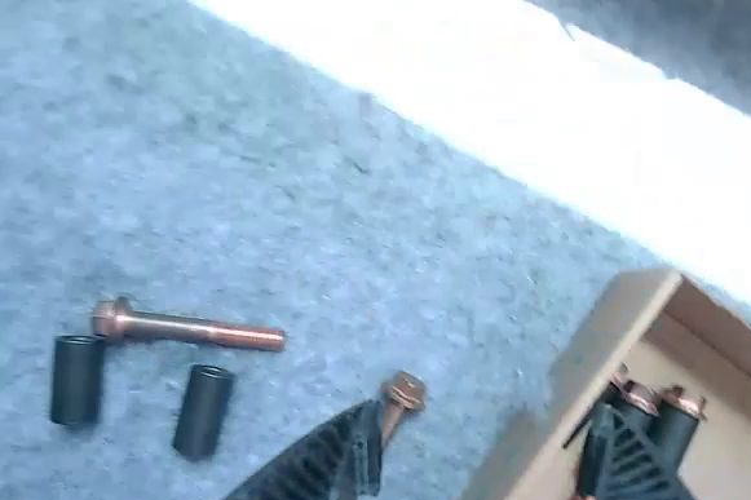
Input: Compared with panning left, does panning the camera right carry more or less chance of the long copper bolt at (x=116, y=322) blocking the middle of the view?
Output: less
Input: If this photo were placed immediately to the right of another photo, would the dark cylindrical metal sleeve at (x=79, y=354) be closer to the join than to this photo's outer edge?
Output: yes
